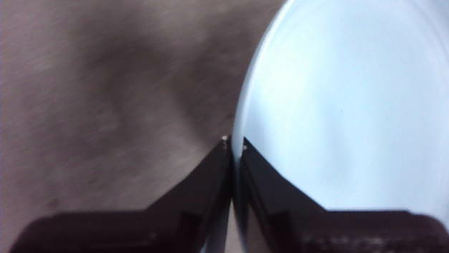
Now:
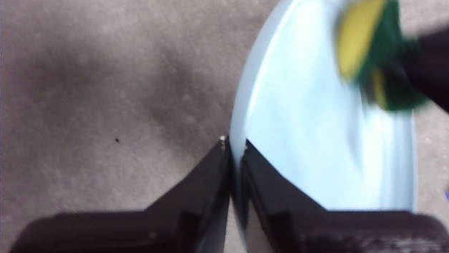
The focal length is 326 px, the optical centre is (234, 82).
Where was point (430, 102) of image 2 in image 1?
out of view
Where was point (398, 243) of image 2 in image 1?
on the gripper
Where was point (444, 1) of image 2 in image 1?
out of view
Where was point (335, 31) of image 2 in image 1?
moved
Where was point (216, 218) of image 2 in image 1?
on the gripper
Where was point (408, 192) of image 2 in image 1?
out of view
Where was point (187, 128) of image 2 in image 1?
hidden
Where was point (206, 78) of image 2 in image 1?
hidden
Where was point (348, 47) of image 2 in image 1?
out of view
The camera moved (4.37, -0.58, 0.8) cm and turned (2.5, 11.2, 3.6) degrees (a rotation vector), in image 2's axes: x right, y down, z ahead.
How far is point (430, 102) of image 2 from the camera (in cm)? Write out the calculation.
Same point in image 1: out of view, so can't triangulate
Depth ≈ 20.7 cm
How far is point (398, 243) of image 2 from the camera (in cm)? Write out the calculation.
Same point in image 1: it moves with the camera, so can't triangulate
Depth ≈ 5.2 cm
